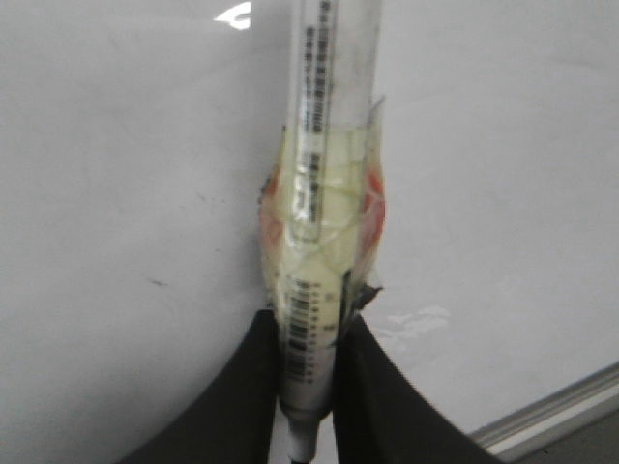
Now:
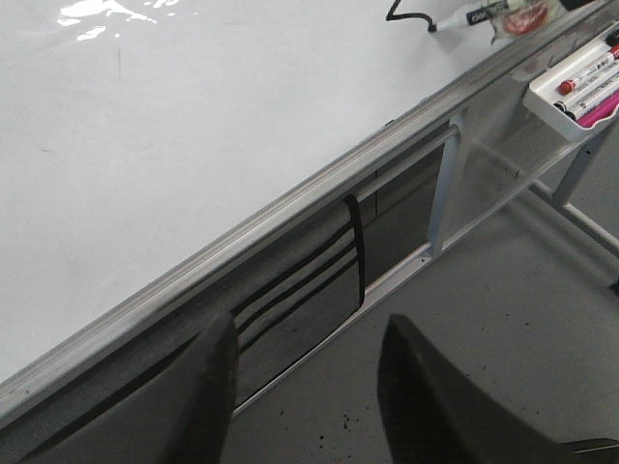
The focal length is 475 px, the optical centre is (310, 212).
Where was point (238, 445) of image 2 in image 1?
out of view
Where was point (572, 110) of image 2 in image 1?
out of view
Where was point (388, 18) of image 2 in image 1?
out of view
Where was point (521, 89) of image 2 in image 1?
out of view
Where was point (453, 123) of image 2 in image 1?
out of view
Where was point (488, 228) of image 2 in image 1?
out of view
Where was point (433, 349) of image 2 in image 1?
on the gripper
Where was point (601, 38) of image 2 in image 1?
out of view
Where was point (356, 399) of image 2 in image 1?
out of view
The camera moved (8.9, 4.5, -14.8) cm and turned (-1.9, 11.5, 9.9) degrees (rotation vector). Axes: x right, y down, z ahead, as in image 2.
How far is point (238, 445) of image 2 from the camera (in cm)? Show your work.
Same point in image 1: out of view, so can't triangulate
Depth: about 101.3 cm
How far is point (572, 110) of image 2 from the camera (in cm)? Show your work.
Same point in image 1: out of view, so can't triangulate
Depth: about 52.7 cm
